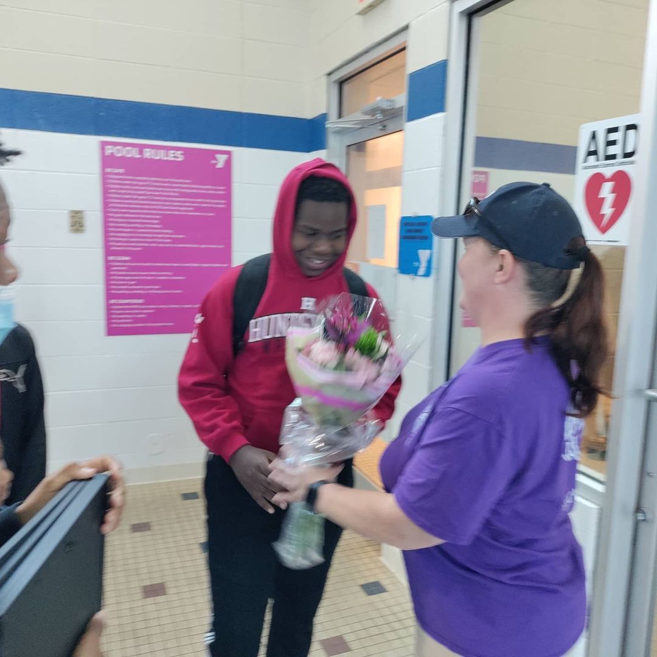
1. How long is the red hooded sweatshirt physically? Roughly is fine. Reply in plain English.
The true length of the red hooded sweatshirt, not its pixel size, is 0.7 m.
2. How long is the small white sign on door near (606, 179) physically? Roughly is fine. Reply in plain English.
The true length of the small white sign on door near (606, 179), not its pixel size, is 0.3 m.
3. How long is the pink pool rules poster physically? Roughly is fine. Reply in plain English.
The true length of the pink pool rules poster, not its pixel size, is 0.8 m.
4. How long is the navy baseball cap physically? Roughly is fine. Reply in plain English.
The true length of the navy baseball cap, not its pixel size, is 0.3 m.
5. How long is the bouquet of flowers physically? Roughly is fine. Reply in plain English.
The true length of the bouquet of flowers, not its pixel size, is 0.6 m.
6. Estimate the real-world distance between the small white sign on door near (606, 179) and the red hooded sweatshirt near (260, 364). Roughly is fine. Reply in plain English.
A straight line from the small white sign on door near (606, 179) to the red hooded sweatshirt near (260, 364) would be 0.9 m long.
